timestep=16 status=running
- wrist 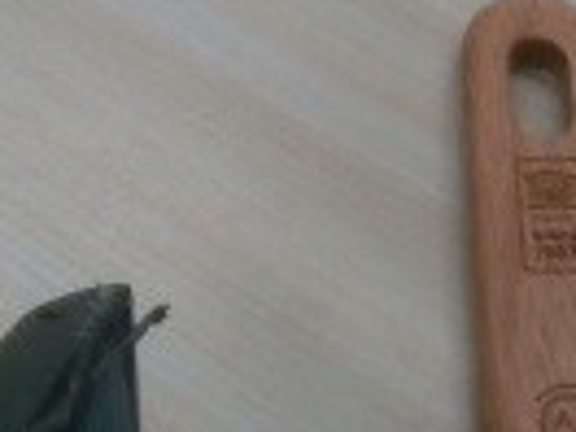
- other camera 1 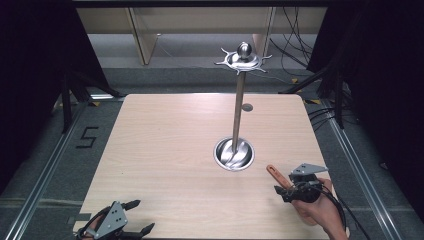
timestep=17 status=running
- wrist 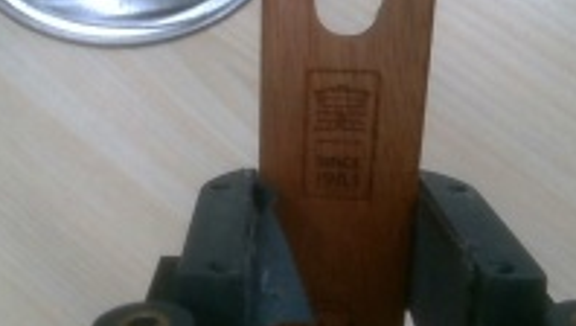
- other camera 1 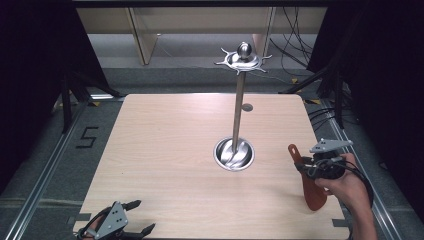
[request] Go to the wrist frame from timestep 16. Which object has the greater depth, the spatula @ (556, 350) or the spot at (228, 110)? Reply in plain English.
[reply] That's the spot at (228, 110).
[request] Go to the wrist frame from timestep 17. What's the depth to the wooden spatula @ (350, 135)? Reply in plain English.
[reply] 89mm, roughly.
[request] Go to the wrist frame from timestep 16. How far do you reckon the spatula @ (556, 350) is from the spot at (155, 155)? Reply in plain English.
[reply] I get 77mm.
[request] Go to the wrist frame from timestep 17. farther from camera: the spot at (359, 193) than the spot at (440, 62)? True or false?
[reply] False.
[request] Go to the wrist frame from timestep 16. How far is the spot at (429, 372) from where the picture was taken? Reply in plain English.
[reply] The depth is 148mm.
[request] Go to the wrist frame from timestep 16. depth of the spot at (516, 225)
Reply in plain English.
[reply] 148mm from the camera.
